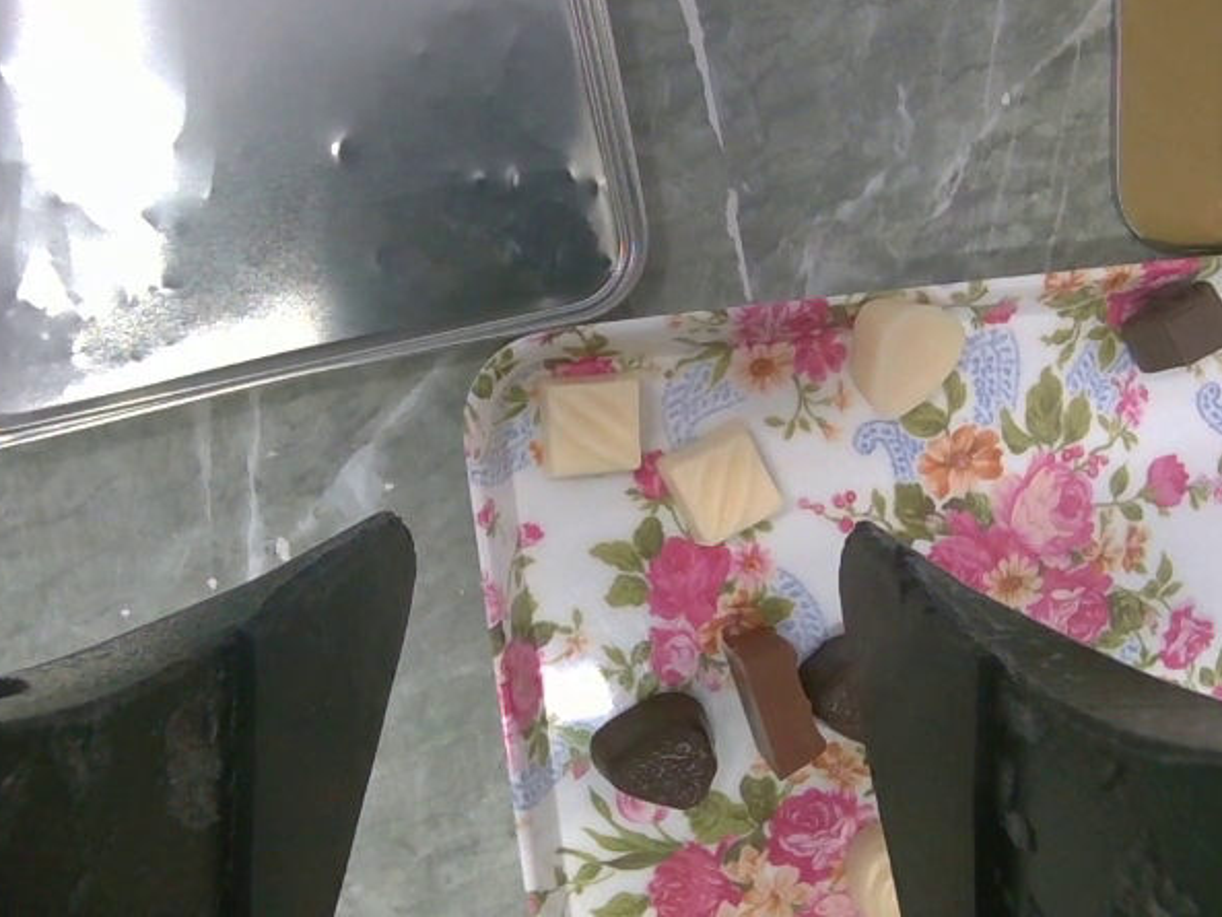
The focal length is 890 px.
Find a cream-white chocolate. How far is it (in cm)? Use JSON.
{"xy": [907, 349], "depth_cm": 22.9}
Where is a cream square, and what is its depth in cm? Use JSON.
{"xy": [592, 437], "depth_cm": 22.6}
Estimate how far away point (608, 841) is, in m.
0.252
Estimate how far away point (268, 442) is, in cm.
23.1
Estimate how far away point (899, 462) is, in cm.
25.2
